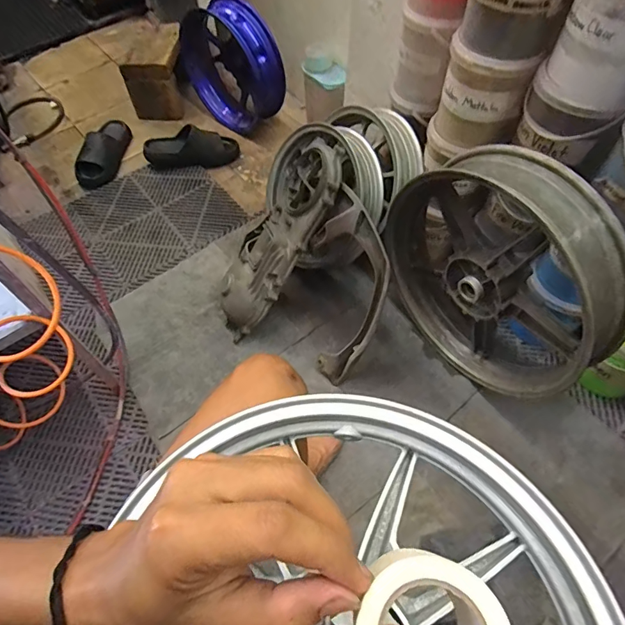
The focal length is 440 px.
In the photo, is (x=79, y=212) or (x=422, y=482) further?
(x=79, y=212)

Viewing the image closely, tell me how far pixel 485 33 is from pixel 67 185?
3.995 feet

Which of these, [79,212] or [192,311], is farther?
[79,212]

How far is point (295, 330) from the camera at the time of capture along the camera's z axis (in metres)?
1.040

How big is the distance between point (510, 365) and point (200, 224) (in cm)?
87.1

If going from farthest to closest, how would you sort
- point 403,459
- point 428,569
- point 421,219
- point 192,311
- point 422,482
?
point 192,311
point 421,219
point 422,482
point 403,459
point 428,569

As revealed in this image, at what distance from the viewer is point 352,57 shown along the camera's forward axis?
113.6cm

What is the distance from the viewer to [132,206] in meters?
1.276

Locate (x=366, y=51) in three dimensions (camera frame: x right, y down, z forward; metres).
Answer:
(0.128, -0.631, 1.092)

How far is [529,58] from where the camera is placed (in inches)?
30.23

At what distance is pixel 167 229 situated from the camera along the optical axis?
48.76 inches

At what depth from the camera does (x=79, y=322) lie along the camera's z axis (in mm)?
1069

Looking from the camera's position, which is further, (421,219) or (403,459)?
(421,219)

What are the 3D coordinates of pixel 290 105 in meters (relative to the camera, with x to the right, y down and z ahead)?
(-0.077, -0.707, 1.531)

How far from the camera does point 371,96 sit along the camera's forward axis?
45.03 inches

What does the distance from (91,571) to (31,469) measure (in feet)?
2.749

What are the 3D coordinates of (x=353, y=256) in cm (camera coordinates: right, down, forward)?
(9.2, -12.8, 102.1)

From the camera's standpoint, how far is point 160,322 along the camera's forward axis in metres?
1.072

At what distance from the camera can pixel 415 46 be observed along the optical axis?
90.1 cm

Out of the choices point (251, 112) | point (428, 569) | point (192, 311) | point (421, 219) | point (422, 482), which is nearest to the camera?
point (428, 569)

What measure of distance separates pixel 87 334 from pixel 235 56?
961 mm

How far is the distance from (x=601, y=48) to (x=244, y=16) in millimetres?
1022

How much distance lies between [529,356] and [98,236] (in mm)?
1148
